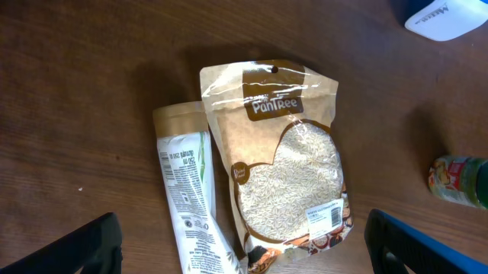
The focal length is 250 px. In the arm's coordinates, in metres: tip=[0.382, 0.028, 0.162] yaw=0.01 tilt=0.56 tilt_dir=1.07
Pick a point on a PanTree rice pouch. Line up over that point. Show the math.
PanTree rice pouch: at (268, 98)
Where the gripper would land: (201, 179)
Gap right in the picture ≈ 0.077 m
Gap up in the picture ≈ 0.081 m
Picture right, in the arm's axes = (cos(yaw), sin(yaw)) = (cos(0.01), sin(0.01)) = (1.000, 0.010)
Picture up, in the arm's axes = (-sin(yaw), cos(yaw)) = (-0.010, 1.000)
Move = gap right × picture right + gap up × picture up = 0.077 × (1.000, 0.010) + 0.081 × (-0.010, 1.000) = (0.076, 0.082) m
Target = tip + move = (0.382, 0.028) + (0.076, 0.082) = (0.458, 0.110) m
Length of the move = √(0.076² + 0.082²) = 0.112 m
Lined up to begin with (within 0.02 m)? 0.112 ≥ 0.02, so no
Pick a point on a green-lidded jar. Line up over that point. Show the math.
Green-lidded jar: at (458, 173)
Where the gripper would land: (201, 179)
Gap right in the picture ≈ 0.341 m
Gap up in the picture ≈ -0.005 m, ignoring height (the point only appears above the landing spot because of the viewpoint)
Picture right, in the arm's axes = (cos(yaw), sin(yaw)) = (cos(0.01), sin(0.01)) = (1.000, 0.010)
Picture up, in the arm's axes = (-sin(yaw), cos(yaw)) = (-0.010, 1.000)
Move = gap right × picture right + gap up × picture up = 0.341 × (1.000, 0.010) + (-0.005) × (-0.010, 1.000) = (0.341, -0.002) m
Target = tip + move = (0.382, 0.028) + (0.341, -0.002) = (0.723, 0.026) m
Length of the move = √(0.341² + (-0.002)²) = 0.341 m
Lined up to begin with (within 0.02 m)? 0.341 ≥ 0.02, so no
